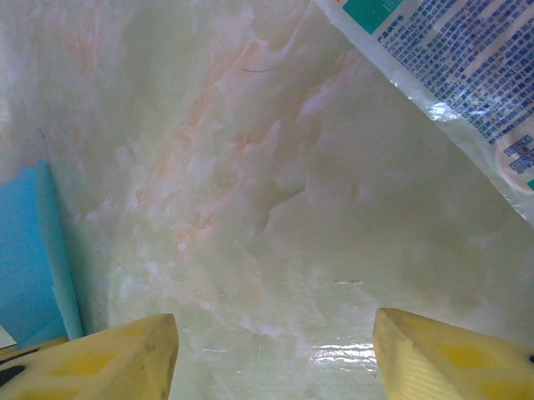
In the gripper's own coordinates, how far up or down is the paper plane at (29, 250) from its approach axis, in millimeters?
down: 71 millimeters
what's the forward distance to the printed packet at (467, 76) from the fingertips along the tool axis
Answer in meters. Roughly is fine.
about 0.02 meters
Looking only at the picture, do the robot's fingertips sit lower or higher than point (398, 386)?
higher
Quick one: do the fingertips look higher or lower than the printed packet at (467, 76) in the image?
lower
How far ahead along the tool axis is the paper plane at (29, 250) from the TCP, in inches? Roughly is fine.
about 6 inches
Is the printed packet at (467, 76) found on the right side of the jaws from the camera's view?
yes
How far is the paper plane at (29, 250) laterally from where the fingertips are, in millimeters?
left: 192 millimeters
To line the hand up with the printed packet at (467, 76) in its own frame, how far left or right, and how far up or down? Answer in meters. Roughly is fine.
right: 0.05 meters, up: 0.07 meters
